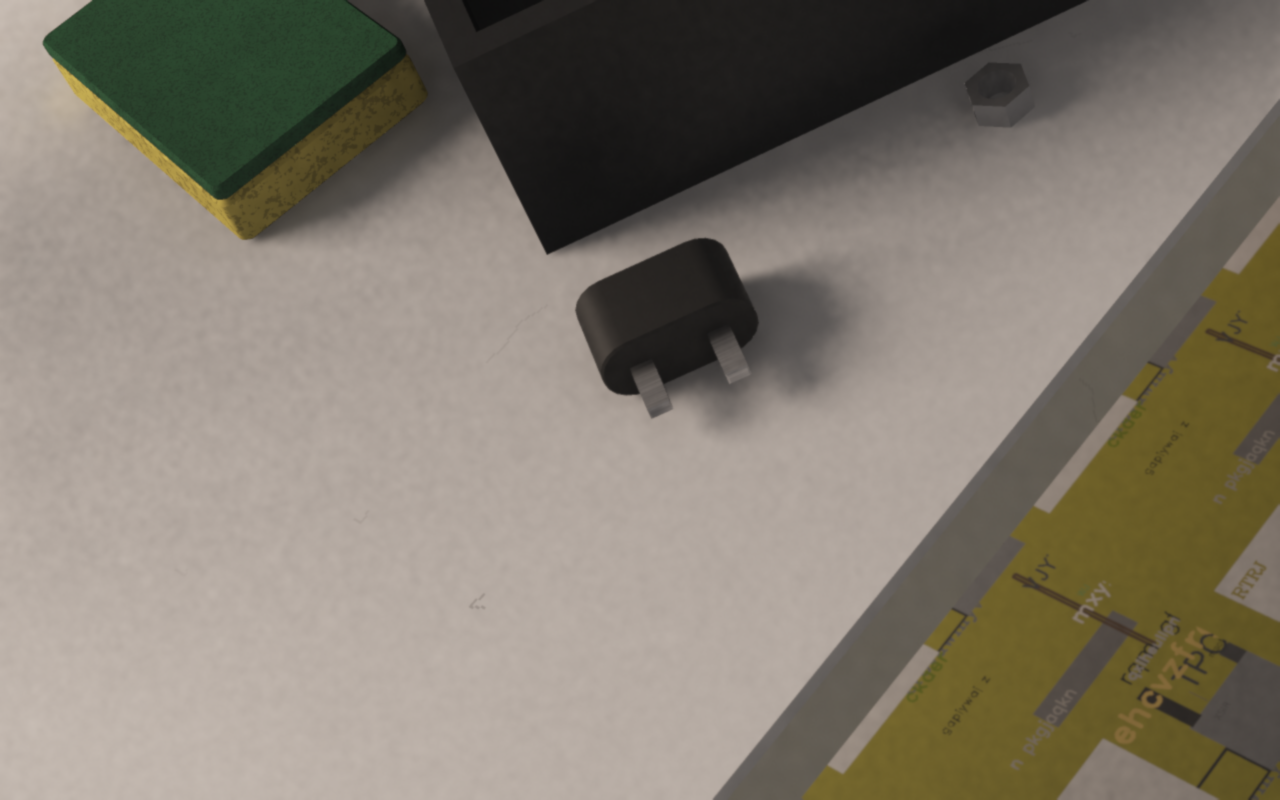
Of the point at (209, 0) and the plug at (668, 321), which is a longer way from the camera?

point at (209, 0)

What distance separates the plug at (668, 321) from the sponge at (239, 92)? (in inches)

7.0

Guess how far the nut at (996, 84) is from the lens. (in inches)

28.8

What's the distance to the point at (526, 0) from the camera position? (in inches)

32.1

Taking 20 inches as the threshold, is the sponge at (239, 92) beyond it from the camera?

yes

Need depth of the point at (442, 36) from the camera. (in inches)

27.7

